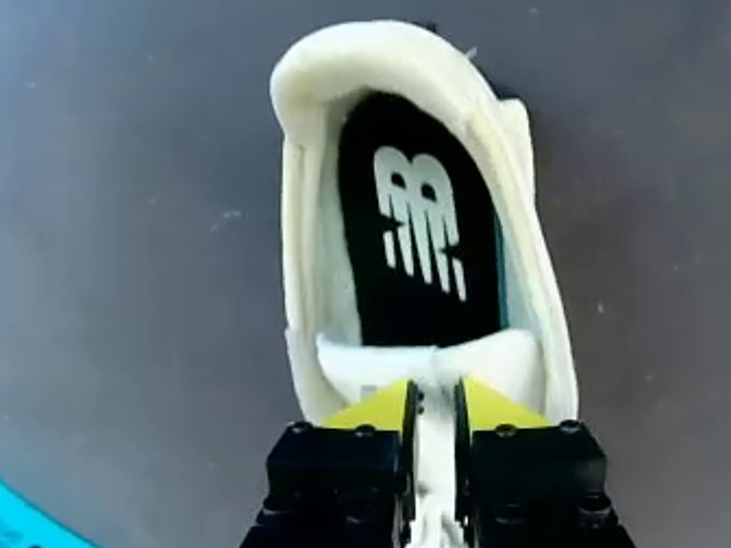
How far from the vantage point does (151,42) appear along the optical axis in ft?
0.79

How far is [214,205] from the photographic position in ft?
0.79

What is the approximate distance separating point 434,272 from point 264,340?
0.11m

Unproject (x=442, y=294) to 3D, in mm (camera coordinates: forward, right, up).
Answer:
(170, 29, -8)

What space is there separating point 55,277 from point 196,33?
0.20 metres

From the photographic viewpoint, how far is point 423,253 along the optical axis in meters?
0.17

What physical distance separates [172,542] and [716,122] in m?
0.45

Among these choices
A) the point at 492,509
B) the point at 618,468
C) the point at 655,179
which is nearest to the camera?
the point at 492,509

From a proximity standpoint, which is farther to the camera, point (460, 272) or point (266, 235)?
point (266, 235)

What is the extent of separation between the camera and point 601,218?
19.0 cm

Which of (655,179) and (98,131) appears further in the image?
(98,131)

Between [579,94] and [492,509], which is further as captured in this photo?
[579,94]

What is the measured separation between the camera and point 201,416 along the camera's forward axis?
0.858 feet

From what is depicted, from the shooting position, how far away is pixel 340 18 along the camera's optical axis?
0.21 metres

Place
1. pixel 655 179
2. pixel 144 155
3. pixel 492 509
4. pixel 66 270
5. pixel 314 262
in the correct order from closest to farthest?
pixel 492 509
pixel 314 262
pixel 655 179
pixel 144 155
pixel 66 270

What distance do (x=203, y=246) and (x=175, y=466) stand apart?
154 millimetres

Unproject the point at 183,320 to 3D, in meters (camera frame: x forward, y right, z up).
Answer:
(0.255, -0.106, -0.030)

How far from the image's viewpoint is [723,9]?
0.507 ft

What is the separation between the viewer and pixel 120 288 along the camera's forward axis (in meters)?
0.27

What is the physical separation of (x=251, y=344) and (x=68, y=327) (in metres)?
0.16

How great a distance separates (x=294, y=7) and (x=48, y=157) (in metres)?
0.22

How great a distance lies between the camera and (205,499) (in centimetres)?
27.3

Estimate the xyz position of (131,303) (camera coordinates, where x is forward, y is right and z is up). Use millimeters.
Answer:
(265, -148, -23)
